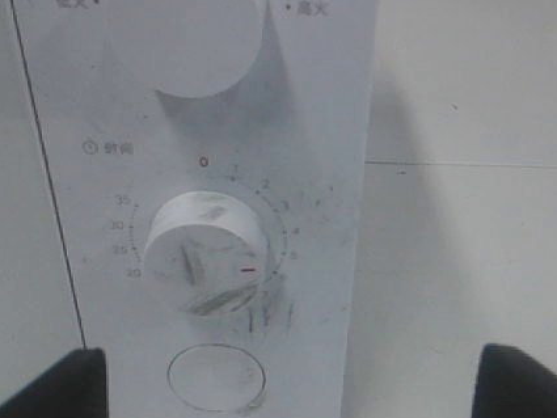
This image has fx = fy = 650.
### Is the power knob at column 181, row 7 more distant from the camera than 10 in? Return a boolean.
false

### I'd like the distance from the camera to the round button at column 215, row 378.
approximately 9.4 in

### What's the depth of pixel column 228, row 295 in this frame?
approximately 7.8 in

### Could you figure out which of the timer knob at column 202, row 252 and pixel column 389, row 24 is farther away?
pixel column 389, row 24

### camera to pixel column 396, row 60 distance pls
approximately 25.6 in

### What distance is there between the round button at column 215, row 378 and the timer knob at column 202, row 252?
approximately 2.8 in

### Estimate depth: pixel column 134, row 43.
approximately 6.2 in

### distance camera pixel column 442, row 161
approximately 19.0 in

